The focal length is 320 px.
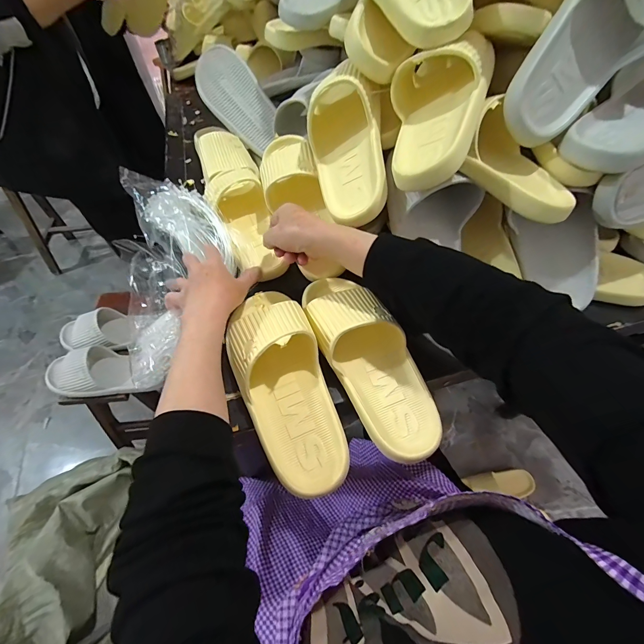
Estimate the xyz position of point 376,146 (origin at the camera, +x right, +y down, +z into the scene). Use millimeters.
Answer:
(70, -226, 406)

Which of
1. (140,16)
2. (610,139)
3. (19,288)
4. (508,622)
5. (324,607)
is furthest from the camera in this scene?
(19,288)

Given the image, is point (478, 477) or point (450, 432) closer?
point (478, 477)

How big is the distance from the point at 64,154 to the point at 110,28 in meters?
0.348

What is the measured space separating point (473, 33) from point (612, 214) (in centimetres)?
26.8

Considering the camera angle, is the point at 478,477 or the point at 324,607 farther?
the point at 478,477

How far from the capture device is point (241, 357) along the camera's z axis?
35.5 cm

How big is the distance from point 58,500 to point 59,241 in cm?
161.5

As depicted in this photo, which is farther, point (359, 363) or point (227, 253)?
point (227, 253)

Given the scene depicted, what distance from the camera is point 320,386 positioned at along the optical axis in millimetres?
364

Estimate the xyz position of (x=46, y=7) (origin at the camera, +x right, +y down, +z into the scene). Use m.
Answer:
(-0.513, -0.585, 0.588)

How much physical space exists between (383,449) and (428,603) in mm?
132

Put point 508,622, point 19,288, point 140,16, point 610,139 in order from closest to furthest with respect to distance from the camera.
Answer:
point 508,622 → point 610,139 → point 140,16 → point 19,288

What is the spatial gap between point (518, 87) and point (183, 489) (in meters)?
0.513

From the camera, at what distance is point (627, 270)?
46.7 cm

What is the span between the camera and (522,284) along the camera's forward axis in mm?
291

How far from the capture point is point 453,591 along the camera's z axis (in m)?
0.217

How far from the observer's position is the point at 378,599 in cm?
24.7

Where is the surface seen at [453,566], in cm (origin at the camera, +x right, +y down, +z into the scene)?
(9.7, 18.0, 23.3)

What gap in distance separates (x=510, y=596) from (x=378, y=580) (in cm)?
11.3

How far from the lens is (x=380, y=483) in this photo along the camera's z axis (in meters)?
0.616

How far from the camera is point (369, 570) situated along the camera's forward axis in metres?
0.279

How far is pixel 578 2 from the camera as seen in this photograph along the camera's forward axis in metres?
0.331
